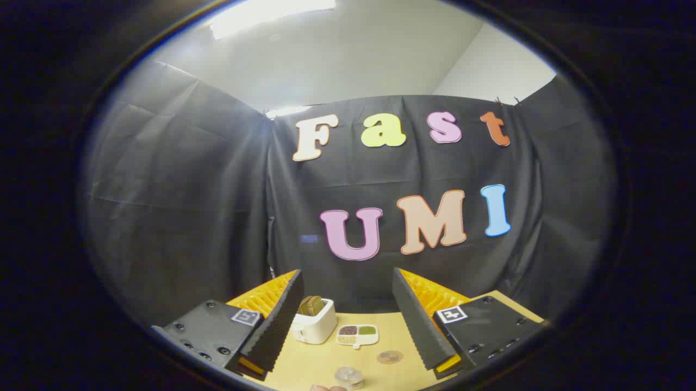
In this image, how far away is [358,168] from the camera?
33.93 inches

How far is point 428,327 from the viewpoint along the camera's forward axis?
0.199 ft

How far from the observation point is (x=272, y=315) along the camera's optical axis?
0.236 ft

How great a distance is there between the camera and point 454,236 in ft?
2.466

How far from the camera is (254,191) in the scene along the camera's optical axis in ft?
2.598

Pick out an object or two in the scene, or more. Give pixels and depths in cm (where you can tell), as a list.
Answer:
- divided dish [357,334]: 48.4 cm
- round coaster [390,356]
- wooden table [321,360]
- clear cup [348,377]
- white toaster [314,322]: 42.0 cm

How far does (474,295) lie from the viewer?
670 millimetres

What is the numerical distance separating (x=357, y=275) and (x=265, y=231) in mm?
522

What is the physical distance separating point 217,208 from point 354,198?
2.036 feet

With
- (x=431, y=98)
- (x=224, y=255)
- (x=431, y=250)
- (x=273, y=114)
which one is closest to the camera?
(x=224, y=255)

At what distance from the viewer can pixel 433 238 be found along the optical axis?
0.764 m

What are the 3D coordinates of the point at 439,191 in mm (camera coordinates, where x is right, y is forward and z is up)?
(425, 796, 60)

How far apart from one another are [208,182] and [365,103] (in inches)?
38.11

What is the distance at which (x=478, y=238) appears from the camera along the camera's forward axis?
0.733m

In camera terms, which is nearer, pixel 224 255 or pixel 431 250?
pixel 224 255

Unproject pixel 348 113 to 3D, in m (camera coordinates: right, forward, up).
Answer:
(-0.024, 0.925, 0.598)

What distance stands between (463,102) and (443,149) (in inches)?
20.62
